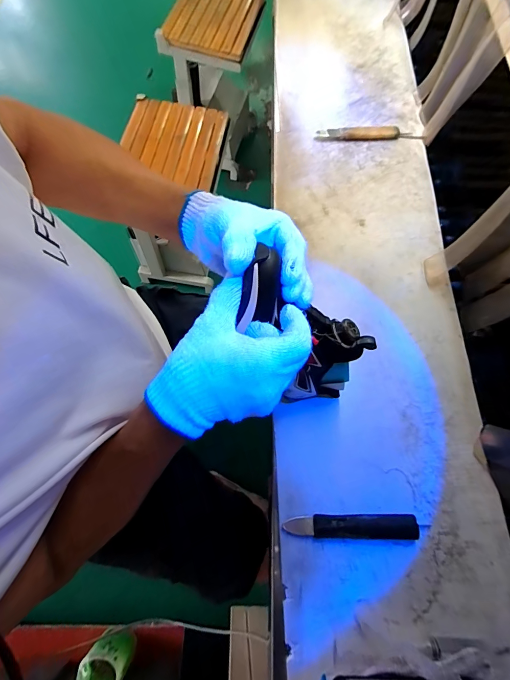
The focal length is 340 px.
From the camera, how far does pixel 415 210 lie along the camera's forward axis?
623 mm

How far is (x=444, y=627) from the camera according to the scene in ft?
1.314

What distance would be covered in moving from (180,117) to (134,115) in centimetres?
13.6

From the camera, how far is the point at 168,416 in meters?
0.296

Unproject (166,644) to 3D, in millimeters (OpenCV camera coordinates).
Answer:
(-229, 791, 888)

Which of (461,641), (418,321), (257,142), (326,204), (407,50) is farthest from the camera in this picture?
(257,142)

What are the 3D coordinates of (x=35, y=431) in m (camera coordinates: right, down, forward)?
(-0.159, 0.066, 0.247)

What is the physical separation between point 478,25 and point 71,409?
2.697ft

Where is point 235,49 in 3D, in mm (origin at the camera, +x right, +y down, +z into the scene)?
(-67, -983, 1156)

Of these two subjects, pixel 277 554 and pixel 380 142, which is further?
pixel 380 142

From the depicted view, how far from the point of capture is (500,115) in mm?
792

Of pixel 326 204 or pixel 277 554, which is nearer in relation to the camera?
pixel 277 554

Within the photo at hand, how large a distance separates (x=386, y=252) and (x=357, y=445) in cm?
33.0

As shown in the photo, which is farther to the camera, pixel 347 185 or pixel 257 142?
pixel 257 142

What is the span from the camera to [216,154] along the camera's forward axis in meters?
1.027

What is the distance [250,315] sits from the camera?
0.314 metres

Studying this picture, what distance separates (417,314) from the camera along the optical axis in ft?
1.812

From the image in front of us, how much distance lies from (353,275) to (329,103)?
1.325 feet

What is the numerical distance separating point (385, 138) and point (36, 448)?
764mm

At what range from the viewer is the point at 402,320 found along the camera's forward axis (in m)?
0.545

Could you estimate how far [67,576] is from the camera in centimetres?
34.0

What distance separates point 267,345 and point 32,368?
171mm

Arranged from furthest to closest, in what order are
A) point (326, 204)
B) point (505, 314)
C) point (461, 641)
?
1. point (326, 204)
2. point (505, 314)
3. point (461, 641)
